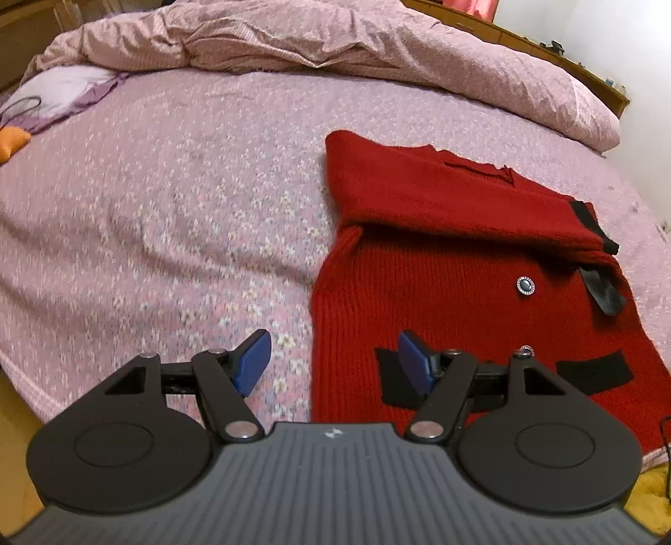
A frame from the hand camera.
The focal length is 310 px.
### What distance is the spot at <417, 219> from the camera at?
It's 10.8 inches away.

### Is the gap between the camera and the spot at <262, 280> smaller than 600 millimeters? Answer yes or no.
Yes.

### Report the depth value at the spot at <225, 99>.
19.9 inches or so.

